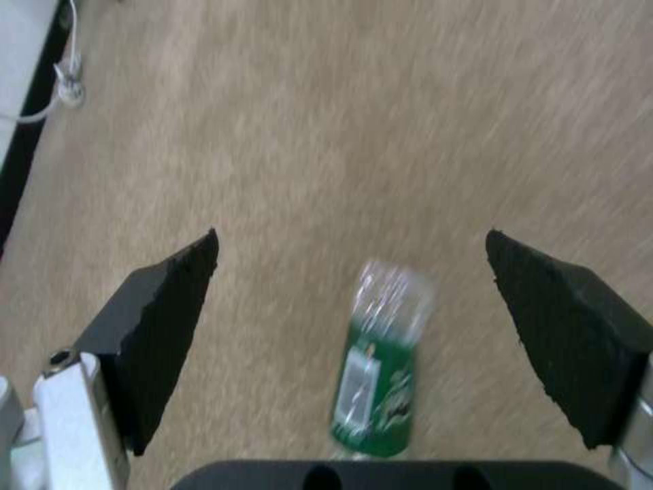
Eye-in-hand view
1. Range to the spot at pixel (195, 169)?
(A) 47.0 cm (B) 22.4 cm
A
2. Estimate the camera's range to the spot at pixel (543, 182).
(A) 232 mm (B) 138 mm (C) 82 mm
A
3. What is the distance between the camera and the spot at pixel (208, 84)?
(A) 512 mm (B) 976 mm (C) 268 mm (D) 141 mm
A
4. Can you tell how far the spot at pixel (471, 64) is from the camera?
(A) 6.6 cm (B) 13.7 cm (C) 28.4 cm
C
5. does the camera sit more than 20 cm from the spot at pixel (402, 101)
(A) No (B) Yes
B
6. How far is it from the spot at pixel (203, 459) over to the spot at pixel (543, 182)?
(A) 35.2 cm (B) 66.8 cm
A
